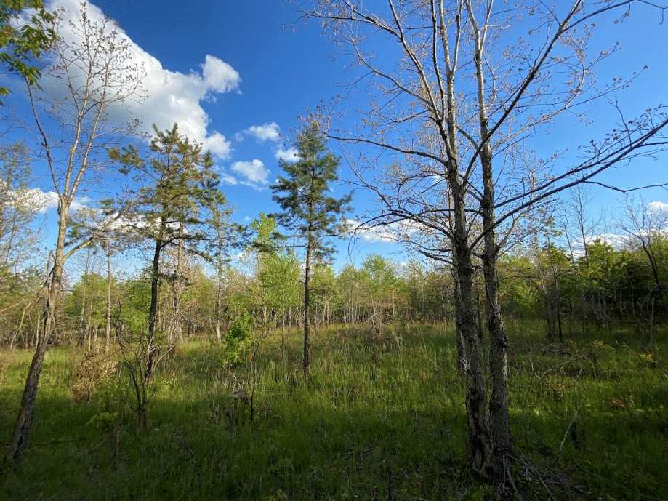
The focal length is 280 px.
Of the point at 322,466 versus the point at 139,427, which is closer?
the point at 322,466

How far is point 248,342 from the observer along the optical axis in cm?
921

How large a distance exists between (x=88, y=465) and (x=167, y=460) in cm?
120

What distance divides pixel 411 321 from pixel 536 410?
45.9 ft

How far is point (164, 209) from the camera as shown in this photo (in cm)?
976

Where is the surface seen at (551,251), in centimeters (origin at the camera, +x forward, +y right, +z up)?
(1159, 885, -6)

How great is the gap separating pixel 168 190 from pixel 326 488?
9.55 meters

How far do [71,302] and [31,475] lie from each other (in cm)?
2679

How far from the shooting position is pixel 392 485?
362 cm

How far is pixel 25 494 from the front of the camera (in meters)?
3.66

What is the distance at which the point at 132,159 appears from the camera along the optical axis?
31.3 ft

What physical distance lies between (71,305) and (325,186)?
26.8m

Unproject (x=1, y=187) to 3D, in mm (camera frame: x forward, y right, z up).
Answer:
(10688, -12467, 2346)

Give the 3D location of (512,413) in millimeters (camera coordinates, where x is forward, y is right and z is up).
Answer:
(5660, 3540, -3236)

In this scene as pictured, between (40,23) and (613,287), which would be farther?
(613,287)

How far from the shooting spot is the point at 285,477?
13.1 feet

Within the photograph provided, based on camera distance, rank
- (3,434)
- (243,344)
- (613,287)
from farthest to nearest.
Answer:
1. (613,287)
2. (243,344)
3. (3,434)

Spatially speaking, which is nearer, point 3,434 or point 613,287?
point 3,434

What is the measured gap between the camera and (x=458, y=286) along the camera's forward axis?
299 inches

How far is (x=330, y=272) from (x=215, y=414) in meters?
24.5

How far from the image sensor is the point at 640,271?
12641mm

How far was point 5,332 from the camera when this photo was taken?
23.0m

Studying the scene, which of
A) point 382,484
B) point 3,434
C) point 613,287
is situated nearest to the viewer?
point 382,484
